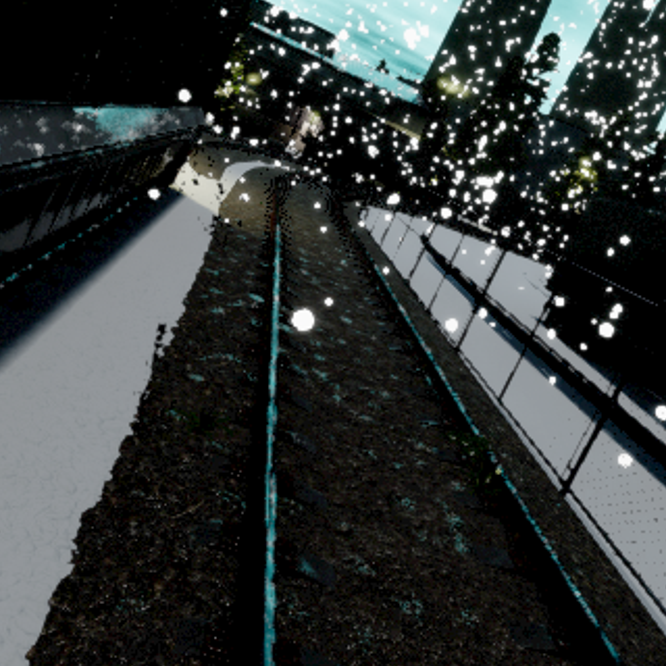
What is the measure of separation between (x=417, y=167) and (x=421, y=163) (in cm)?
47

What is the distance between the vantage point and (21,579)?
9.93 feet

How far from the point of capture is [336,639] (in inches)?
134

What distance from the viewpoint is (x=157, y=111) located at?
6921 millimetres

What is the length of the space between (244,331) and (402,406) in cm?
180

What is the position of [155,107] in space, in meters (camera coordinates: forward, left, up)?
(6.81, 1.84, 2.37)

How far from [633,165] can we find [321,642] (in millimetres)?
69216

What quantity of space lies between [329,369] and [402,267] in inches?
425

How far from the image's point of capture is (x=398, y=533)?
458 cm

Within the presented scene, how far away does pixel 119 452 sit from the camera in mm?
4223

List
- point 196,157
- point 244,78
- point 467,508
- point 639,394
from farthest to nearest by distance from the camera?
point 244,78 → point 196,157 → point 639,394 → point 467,508

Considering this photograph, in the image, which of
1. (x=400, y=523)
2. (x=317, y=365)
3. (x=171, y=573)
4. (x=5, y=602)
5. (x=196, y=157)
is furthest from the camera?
(x=196, y=157)

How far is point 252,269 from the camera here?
31.2 ft

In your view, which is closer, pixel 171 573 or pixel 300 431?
pixel 171 573

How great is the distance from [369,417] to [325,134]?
36318mm

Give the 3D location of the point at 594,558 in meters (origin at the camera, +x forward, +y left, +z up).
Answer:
(5.68, -2.19, -1.85)

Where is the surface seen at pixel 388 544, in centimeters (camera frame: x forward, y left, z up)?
(441, -37, -132)

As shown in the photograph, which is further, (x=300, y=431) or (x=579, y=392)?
(x=579, y=392)

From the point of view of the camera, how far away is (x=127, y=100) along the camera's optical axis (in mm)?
5686

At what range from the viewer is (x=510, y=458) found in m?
6.93

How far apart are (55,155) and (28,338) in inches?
63.3

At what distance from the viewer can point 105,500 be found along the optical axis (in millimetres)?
3753
